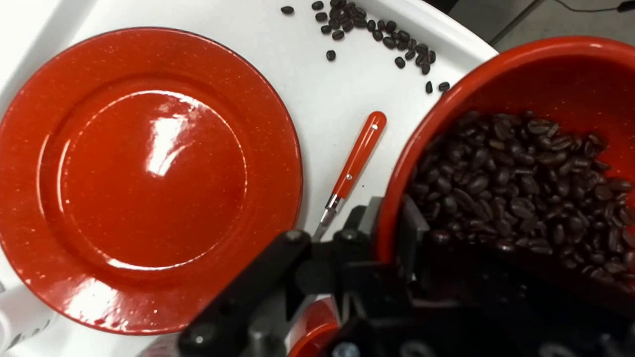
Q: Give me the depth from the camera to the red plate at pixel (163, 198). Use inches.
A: 12.7
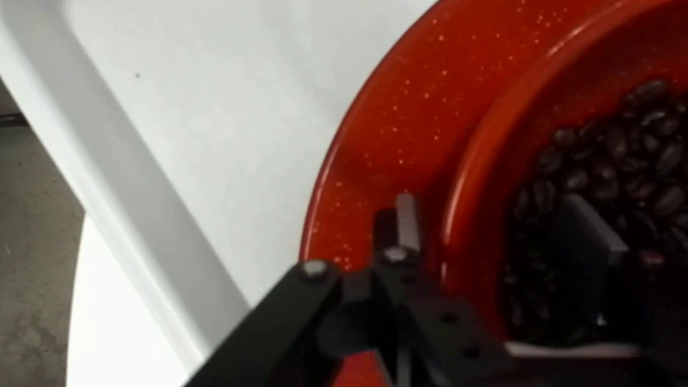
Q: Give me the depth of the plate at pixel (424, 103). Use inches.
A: 6.6
